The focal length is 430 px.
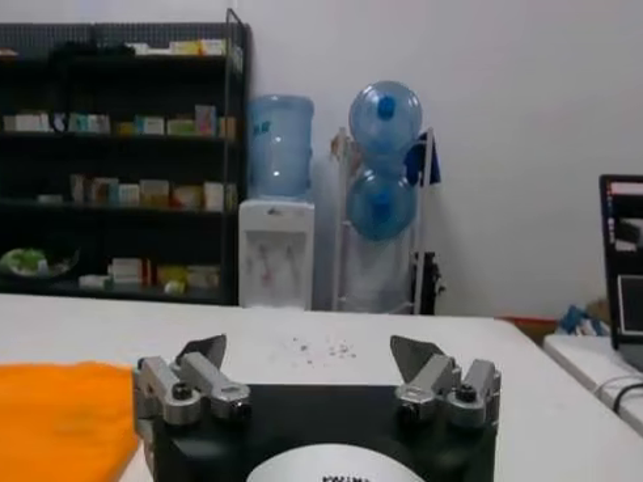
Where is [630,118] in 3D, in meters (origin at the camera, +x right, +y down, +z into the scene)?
(1.345, -0.535, 1.971)

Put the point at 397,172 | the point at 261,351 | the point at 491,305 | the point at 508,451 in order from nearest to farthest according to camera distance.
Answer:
the point at 508,451
the point at 261,351
the point at 397,172
the point at 491,305

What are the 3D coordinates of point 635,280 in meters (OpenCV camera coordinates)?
(0.439, 0.056, 0.633)

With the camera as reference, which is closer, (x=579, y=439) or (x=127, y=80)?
(x=579, y=439)

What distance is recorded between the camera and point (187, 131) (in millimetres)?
1881

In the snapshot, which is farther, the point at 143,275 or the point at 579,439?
the point at 143,275

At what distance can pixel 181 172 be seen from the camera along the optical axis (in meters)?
2.046

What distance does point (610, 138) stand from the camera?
6.523ft

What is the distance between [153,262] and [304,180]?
34.19 inches

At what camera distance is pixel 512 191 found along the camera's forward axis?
2.040m

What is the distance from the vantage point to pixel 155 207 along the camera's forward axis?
182.7 cm

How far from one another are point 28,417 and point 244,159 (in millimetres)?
1715

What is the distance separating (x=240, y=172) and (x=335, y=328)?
148.1 centimetres

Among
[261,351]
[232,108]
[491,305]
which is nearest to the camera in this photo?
[261,351]

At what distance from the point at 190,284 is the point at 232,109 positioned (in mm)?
836

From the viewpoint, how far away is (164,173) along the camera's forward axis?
2050 mm

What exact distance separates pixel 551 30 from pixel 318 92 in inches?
40.40

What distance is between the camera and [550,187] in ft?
6.667

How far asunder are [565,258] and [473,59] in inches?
39.61

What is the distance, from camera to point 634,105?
77.19 inches

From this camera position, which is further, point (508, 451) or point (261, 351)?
point (261, 351)

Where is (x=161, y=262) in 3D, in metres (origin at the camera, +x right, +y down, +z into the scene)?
(-0.797, 0.107, 2.078)

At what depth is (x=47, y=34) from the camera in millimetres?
1941
